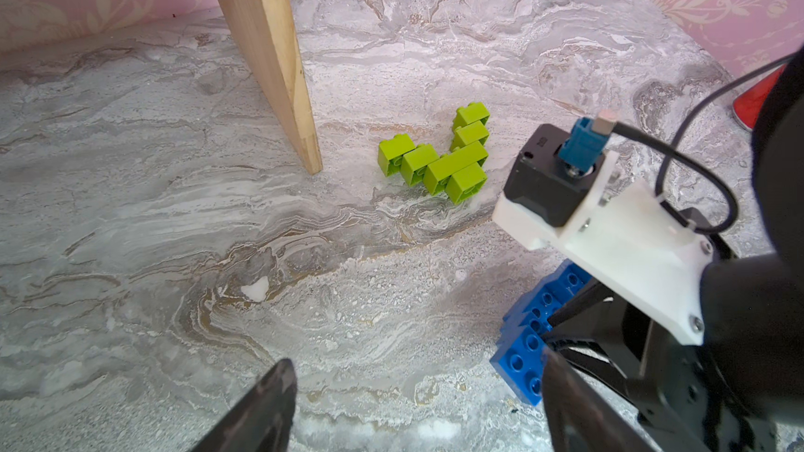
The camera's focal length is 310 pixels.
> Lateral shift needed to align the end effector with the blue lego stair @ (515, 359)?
Right: 60 mm.
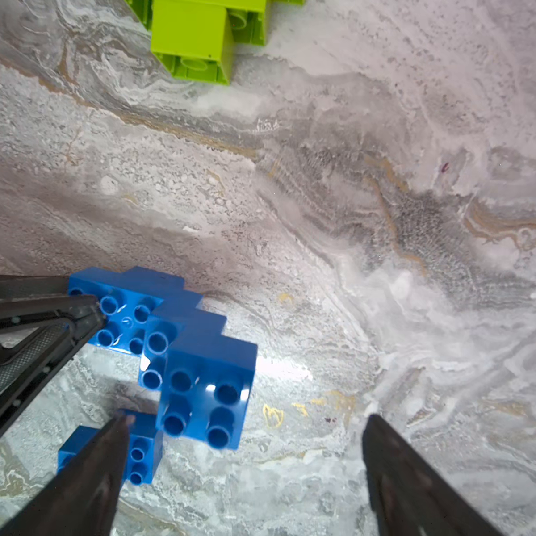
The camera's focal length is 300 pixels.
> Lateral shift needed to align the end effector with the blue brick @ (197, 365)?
Left: 16 mm.
